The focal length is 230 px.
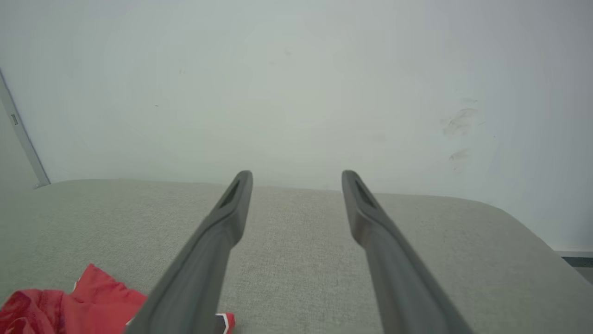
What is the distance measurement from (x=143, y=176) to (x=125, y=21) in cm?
48.0

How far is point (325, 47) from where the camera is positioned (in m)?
0.551

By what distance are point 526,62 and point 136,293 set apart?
33.04 inches

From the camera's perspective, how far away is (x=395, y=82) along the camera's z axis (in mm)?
552

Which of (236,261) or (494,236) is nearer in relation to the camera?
(236,261)

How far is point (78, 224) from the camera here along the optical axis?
37.9 cm

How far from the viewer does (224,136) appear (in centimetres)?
67.9

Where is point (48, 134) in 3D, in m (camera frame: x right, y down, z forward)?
(-0.929, -0.115, 0.807)

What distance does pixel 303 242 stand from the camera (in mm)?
323

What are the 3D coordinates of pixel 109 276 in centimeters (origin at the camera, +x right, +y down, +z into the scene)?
(-21.6, 13.0, 25.3)

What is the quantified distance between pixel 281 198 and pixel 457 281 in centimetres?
29.8

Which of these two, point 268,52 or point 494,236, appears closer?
point 494,236

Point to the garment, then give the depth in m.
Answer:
[74, 303], 0.213 m

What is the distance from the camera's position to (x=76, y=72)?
2.258 feet

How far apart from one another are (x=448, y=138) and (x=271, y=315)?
590 mm

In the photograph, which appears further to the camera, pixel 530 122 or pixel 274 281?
pixel 530 122

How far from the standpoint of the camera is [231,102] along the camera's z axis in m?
0.638

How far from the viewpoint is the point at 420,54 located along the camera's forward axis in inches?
20.56
